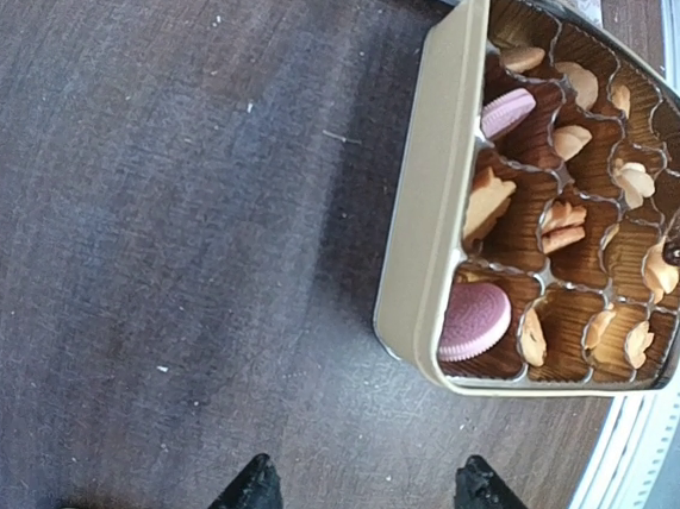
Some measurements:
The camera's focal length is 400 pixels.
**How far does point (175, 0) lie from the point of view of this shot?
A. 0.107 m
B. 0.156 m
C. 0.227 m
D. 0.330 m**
B

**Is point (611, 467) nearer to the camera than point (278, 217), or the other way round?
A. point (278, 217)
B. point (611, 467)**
A

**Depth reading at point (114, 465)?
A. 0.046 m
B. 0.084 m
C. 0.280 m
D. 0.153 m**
D

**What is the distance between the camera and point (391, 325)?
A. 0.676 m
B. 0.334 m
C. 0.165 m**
C

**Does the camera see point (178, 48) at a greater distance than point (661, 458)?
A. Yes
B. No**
B

